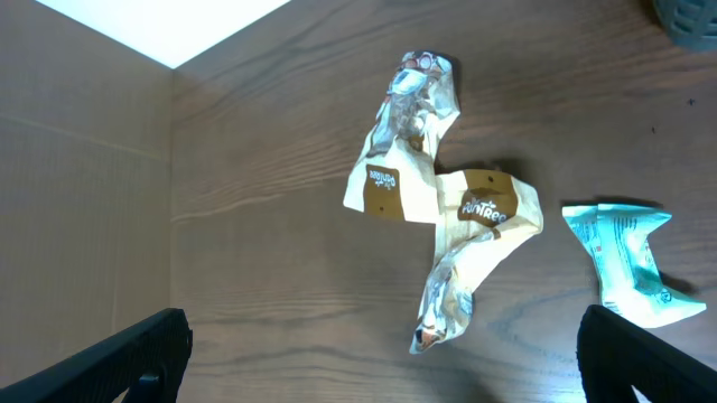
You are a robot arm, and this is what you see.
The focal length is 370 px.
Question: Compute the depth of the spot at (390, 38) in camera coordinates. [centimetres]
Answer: 52.6 centimetres.

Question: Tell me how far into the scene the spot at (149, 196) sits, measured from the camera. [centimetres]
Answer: 69.7 centimetres.

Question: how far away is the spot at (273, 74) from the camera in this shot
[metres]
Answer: 0.635 metres.

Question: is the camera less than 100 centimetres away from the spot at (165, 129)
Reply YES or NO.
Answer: YES.

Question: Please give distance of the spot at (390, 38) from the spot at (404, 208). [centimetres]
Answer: 26.0 centimetres.

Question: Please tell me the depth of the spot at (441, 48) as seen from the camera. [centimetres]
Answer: 48.3 centimetres.

